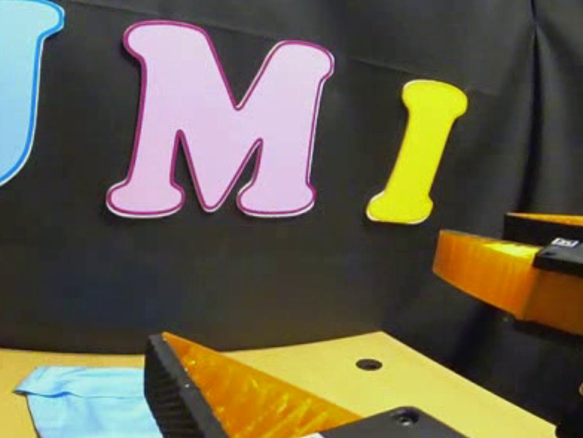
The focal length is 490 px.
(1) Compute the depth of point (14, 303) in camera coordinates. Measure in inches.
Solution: The camera is 25.2 in from point (14, 303).
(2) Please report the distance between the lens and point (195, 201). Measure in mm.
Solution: I'd estimate 697 mm.
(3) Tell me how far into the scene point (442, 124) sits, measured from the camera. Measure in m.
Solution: That's 0.906 m.
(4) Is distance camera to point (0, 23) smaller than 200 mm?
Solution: No.
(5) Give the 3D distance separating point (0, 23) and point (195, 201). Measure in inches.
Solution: 15.5 in or so.
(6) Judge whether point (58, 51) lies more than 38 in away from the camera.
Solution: No.
